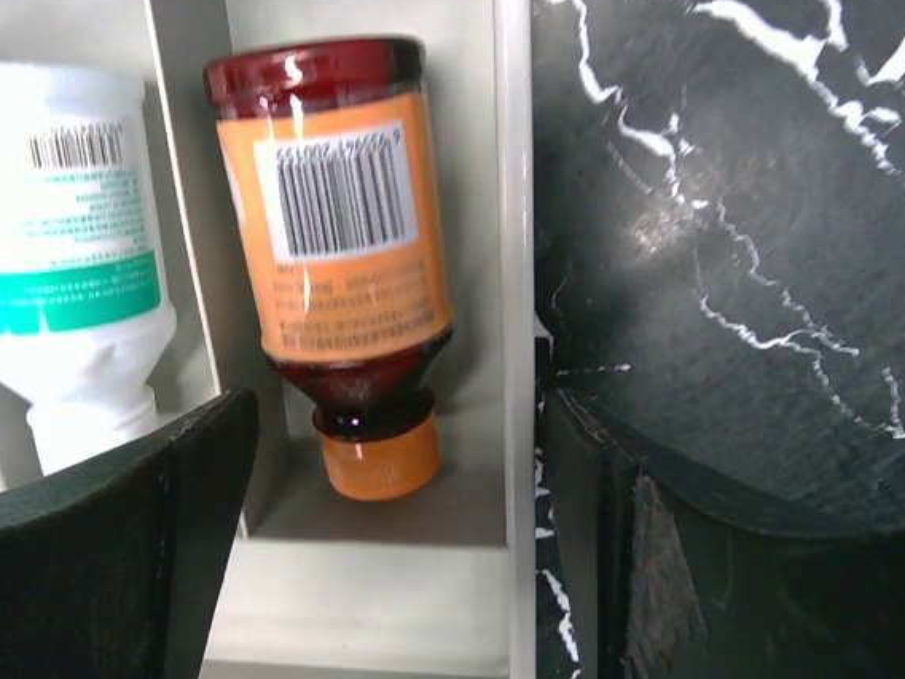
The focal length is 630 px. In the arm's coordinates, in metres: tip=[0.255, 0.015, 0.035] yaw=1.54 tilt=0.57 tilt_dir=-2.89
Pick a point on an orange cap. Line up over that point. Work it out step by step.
Orange cap: pixel (370, 470)
Going straight down, the gripper lands at: (398, 400)
Offset right in the picture ≈ -0.004 m
Offset up in the picture ≈ -0.011 m
Picture right, in the arm's axes = (cos(yaw), sin(yaw)) = (cos(1.54), sin(1.54)) = (0.031, 1.000)
Picture up, in the arm's axes = (-sin(yaw), cos(yaw)) = (-1.000, 0.031)
Move = offset right × picture right + offset up × picture up = -0.004 × (0.031, 1.000) + (-0.011) × (-1.000, 0.031) = (0.011, -0.004) m
Goal = tip + move = (0.255, 0.015) + (0.011, -0.004) = (0.266, 0.011) m
Distance to move = √(0.011² + (-0.004)²) = 0.012 m
Lined up before the move (within 0.02 m)? 0.012 < 0.02, so yes
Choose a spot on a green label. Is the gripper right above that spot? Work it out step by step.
Green label: pixel (75, 298)
Going straight down, the gripper lands at: (398, 400)
Offset right in the picture ≈ -0.067 m
Offset up in the picture ≈ 0.026 m
Picture right, in the arm's axes = (cos(yaw), sin(yaw)) = (cos(1.54), sin(1.54)) = (0.031, 1.000)
Picture up, in the arm's axes = (-sin(yaw), cos(yaw)) = (-1.000, 0.031)
Move = offset right × picture right + offset up × picture up = -0.067 × (0.031, 1.000) + 0.026 × (-1.000, 0.031) = (-0.028, -0.066) m
Goal = tip + move = (0.255, 0.015) + (-0.028, -0.066) = (0.227, -0.051) m
Distance to move = √((-0.028)² + (-0.066)²) = 0.072 m
Lined up (within 0.02 m)? 0.072 ≥ 0.02, so no
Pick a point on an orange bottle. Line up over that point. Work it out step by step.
Orange bottle: pixel (324, 120)
Going straight down, the gripper lands at: (398, 400)
Offset right in the picture ≈ -0.009 m
Offset up in the picture ≈ 0.063 m
Picture right, in the arm's axes = (cos(yaw), sin(yaw)) = (cos(1.54), sin(1.54)) = (0.031, 1.000)
Picture up, in the arm's axes = (-sin(yaw), cos(yaw)) = (-1.000, 0.031)
Move = offset right × picture right + offset up × picture up = -0.009 × (0.031, 1.000) + 0.063 × (-1.000, 0.031) = (-0.063, -0.007) m
Goal = tip + move = (0.255, 0.015) + (-0.063, -0.007) = (0.192, 0.008) m
Distance to move = √((-0.063)² + (-0.007)²) = 0.063 m
Lined up before the move (within 0.02 m)? 0.063 ≥ 0.02, so no
